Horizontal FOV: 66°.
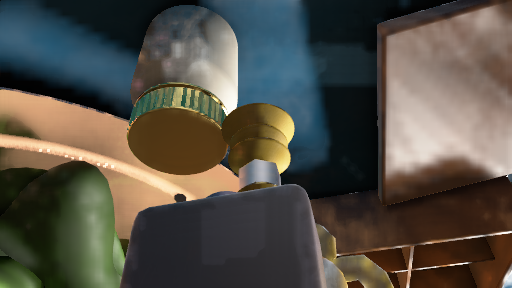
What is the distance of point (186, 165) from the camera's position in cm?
20.6

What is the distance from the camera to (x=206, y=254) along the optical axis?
0.061m

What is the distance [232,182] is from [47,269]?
0.514ft

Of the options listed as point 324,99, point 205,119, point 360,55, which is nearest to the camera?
point 205,119

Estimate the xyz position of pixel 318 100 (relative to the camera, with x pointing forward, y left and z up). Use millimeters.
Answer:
(292, -46, 32)

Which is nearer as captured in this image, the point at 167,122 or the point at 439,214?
the point at 167,122

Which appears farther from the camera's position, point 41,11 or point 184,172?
point 41,11

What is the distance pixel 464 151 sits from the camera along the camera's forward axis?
30.8cm

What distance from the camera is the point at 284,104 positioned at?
0.294m

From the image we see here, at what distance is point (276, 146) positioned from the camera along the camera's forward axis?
4.75 inches

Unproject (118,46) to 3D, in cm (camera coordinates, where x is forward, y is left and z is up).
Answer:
(25.4, 8.8, 6.3)

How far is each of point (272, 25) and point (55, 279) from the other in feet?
0.834

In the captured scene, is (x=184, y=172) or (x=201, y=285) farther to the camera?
(x=184, y=172)

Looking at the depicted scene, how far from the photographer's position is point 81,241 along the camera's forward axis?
0.272 m

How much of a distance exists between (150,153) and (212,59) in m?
0.057

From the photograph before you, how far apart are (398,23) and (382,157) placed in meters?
0.112

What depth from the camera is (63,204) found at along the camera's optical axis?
254 mm

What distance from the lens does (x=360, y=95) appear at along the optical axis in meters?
0.290

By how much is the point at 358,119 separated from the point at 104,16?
193 mm

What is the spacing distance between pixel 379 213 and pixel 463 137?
0.102m

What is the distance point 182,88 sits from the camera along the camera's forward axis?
0.611ft

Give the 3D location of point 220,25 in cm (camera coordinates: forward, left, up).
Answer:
(22.9, 2.1, 6.9)

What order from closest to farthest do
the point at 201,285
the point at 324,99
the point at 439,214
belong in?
the point at 201,285, the point at 324,99, the point at 439,214
